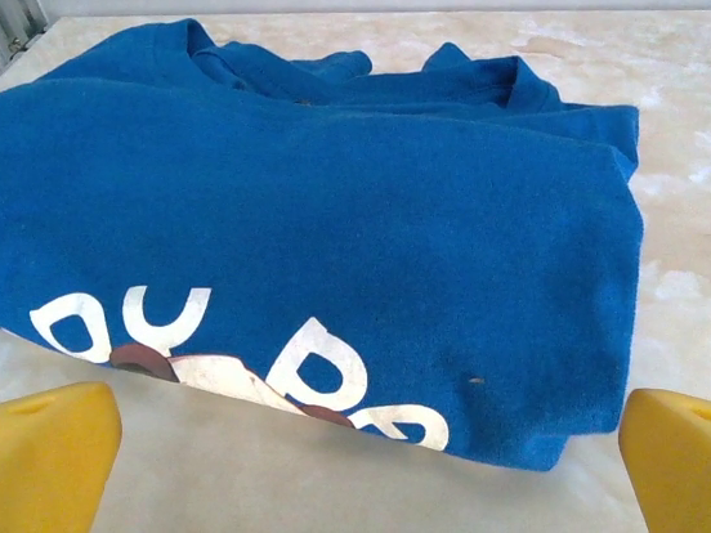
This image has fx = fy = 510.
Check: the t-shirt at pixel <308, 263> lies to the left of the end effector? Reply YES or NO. YES
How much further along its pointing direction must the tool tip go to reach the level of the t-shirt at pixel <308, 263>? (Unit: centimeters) 6.7
